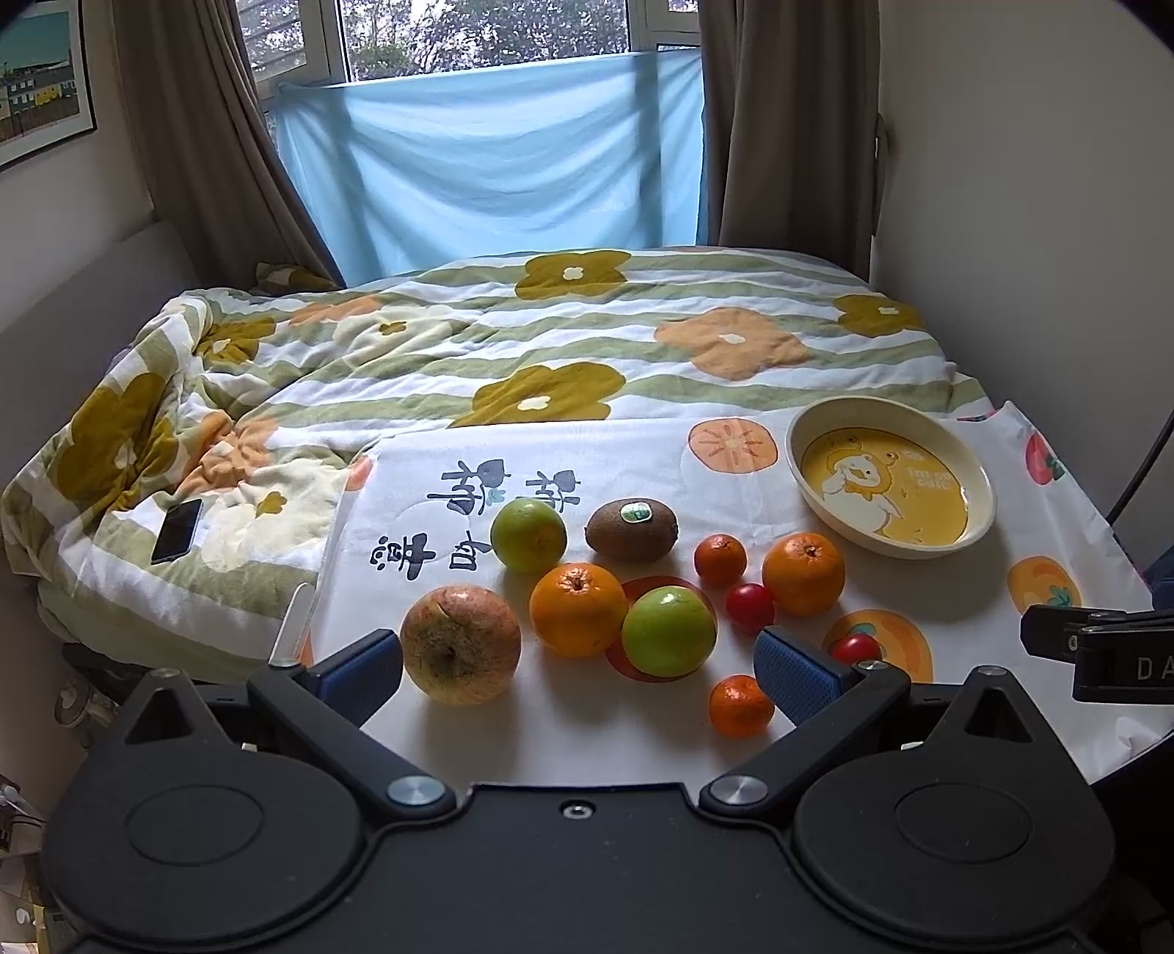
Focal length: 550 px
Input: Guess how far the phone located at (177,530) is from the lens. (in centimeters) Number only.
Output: 72
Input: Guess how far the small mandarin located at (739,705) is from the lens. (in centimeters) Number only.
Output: 28
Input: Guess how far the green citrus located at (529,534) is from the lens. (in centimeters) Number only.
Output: 37
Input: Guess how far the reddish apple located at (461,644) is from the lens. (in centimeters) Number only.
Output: 29
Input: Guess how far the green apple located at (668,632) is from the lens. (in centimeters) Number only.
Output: 31
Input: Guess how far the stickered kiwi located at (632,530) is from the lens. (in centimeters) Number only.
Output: 38
